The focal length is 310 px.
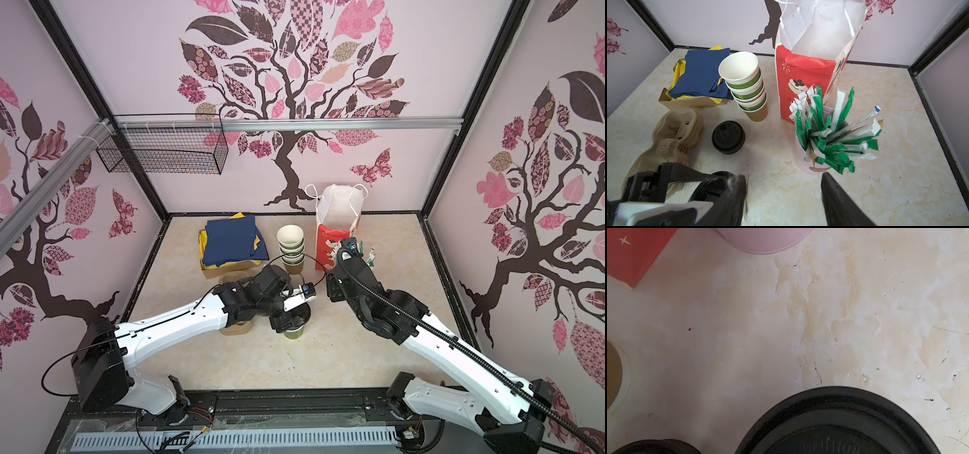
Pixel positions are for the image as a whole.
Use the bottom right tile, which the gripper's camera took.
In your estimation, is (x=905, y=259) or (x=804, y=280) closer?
(x=905, y=259)

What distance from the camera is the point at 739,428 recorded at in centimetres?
24.9

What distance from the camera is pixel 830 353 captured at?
238 millimetres

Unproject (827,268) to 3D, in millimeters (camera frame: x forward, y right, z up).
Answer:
(250, 33, 54)

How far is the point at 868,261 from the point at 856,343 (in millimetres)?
62

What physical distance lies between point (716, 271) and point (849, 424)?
212 mm

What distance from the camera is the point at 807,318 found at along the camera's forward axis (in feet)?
0.814

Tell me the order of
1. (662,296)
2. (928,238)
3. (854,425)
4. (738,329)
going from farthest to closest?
(662,296)
(738,329)
(928,238)
(854,425)

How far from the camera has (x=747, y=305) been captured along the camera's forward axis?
26.5cm

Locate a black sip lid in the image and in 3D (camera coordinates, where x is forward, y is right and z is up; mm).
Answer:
(836, 453), at (100, 16, -35)

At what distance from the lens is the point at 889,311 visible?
230 millimetres

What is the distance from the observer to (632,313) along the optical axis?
296mm

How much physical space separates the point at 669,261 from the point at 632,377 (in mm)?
98

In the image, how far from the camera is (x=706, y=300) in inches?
10.93

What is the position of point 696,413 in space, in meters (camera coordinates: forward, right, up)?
(0.263, -0.071, -0.055)

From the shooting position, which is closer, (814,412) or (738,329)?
(814,412)

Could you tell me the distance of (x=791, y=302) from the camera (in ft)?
0.835

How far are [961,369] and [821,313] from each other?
112 mm
